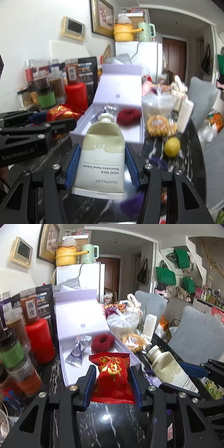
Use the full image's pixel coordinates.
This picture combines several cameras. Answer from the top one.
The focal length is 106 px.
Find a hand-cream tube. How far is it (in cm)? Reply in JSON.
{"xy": [101, 155], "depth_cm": 10.6}
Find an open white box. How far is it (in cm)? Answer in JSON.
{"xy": [118, 86], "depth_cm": 51.0}
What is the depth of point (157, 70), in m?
0.915
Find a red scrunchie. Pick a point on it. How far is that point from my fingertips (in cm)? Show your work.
Where the fingertips would meet: pixel (102, 146), depth ≈ 12.9 cm
Red scrunchie: pixel (129, 116), depth ≈ 38.4 cm
Ahead = object depth - fingertip depth = 38.4 - 12.9 = 25.5 cm
Right of the fingertips ≈ 9.8 cm
Down from the fingertips ≈ -4.1 cm
Straight-line distance = √(ahead² + right² + down²) = √(25.5² + 9.8² + (-4.1)²) = 27.6 cm
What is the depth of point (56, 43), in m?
0.470
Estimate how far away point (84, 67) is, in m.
0.495
